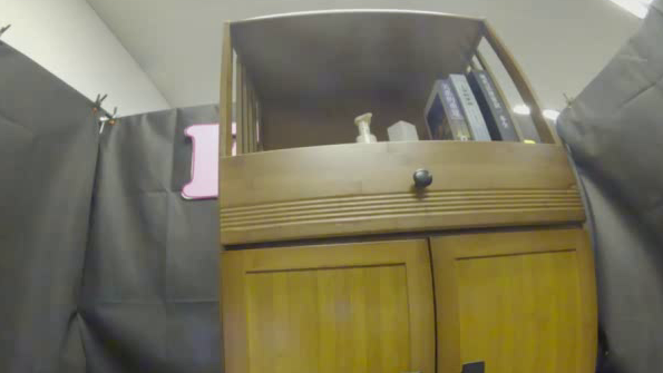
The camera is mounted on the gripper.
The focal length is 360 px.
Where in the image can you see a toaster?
No toaster in view.
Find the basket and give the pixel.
No basket in view.
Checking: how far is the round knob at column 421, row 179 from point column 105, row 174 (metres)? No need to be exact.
0.97 meters.
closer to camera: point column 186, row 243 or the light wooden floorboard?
Not in frame.
